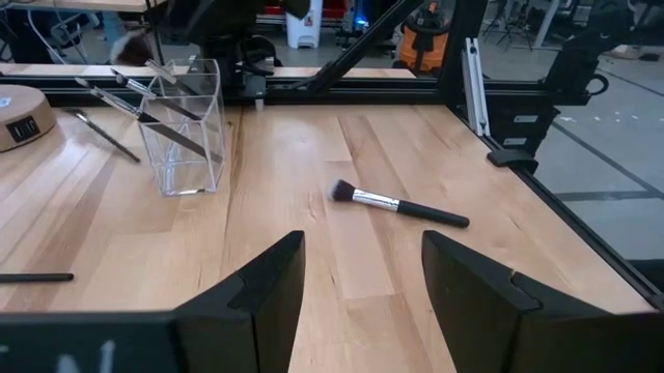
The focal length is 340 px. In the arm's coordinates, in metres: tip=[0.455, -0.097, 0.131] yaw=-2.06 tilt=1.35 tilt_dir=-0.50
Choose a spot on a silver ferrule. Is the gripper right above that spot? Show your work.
Silver ferrule: at (369, 198)
Where the gripper would land: below the image
Error right in the image ≈ 0.032 m
Error up in the image ≈ 0.197 m
Image right, in the arm's axes = (cos(yaw), sin(yaw)) = (cos(-2.06), sin(-2.06)) = (-0.470, -0.883)
Image up, in the arm's axes = (-sin(yaw), cos(yaw)) = (0.883, -0.470)
Move = error right · image right + error up · image up = 0.032 · (-0.470, -0.883) + 0.197 · (0.883, -0.470) = (0.159, -0.121) m
Target = tip + move = (0.455, -0.097) + (0.159, -0.121) = (0.614, -0.218) m
Length of the move = √(0.159² + (-0.121)²) = 0.200 m
Lined up (within 0.02 m)? 0.200 ≥ 0.02, so no
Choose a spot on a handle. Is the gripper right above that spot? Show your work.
Handle: at (409, 208)
Where the gripper would land: below the image
Error right in the image ≈ 0.070 m
Error up in the image ≈ 0.184 m
Image right, in the arm's axes = (cos(yaw), sin(yaw)) = (cos(-2.06), sin(-2.06)) = (-0.470, -0.883)
Image up, in the arm's axes = (-sin(yaw), cos(yaw)) = (0.883, -0.470)
Move = error right · image right + error up · image up = 0.070 · (-0.470, -0.883) + 0.184 · (0.883, -0.470) = (0.130, -0.148) m
Target = tip + move = (0.455, -0.097) + (0.130, -0.148) = (0.585, -0.245) m
Length of the move = √(0.130² + (-0.148)²) = 0.197 m
Lined up (within 0.02 m)? 0.197 ≥ 0.02, so no
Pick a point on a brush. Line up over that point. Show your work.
Brush: at (344, 193)
Where the gripper would land: below the image
Error right in the image ≈ 0.007 m
Error up in the image ≈ 0.201 m
Image right, in the arm's axes = (cos(yaw), sin(yaw)) = (cos(-2.06), sin(-2.06)) = (-0.470, -0.883)
Image up, in the arm's axes = (-sin(yaw), cos(yaw)) = (0.883, -0.470)
Move = error right · image right + error up · image up = 0.007 · (-0.470, -0.883) + 0.201 · (0.883, -0.470) = (0.174, -0.101) m
Target = tip + move = (0.455, -0.097) + (0.174, -0.101) = (0.629, -0.198) m
Length of the move = √(0.174² + (-0.101)²) = 0.201 m
Lined up before moving (within 0.02 m)? 0.201 ≥ 0.02, so no
